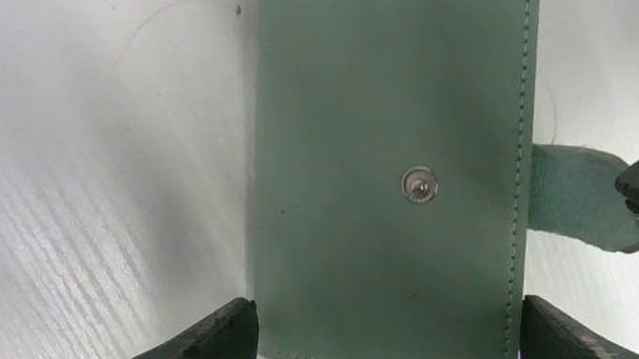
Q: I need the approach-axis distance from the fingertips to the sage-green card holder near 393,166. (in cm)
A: 1.9 centimetres
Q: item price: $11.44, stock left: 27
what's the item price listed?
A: the item price is $11.44.
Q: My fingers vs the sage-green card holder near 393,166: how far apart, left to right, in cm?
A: right by 0.2 centimetres
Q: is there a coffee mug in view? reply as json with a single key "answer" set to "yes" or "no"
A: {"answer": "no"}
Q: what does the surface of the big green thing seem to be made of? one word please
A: leather
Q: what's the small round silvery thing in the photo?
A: it looks like a metal snap fastener.
